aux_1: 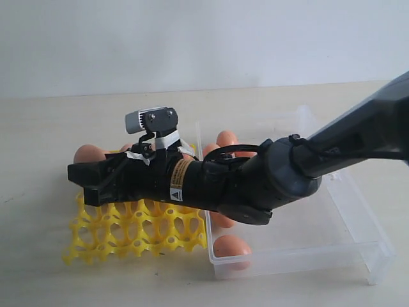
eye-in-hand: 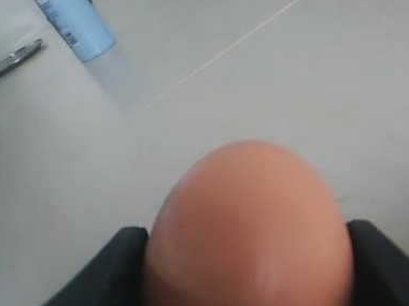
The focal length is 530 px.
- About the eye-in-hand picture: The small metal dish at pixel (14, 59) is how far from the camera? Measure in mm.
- The distance between the lens and the small metal dish at pixel (14, 59) is 1598 mm.
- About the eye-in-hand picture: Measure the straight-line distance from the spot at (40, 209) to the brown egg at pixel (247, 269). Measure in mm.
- A string stretched from the spot at (40, 209) to the brown egg at pixel (247, 269) would measure 546 mm.
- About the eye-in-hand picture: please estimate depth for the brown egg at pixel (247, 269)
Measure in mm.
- From where the picture was taken, the brown egg at pixel (247, 269) is about 89 mm away.
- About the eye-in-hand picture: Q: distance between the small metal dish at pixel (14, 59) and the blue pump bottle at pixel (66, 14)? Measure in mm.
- The vector from the small metal dish at pixel (14, 59) to the blue pump bottle at pixel (66, 14) has a length of 616 mm.
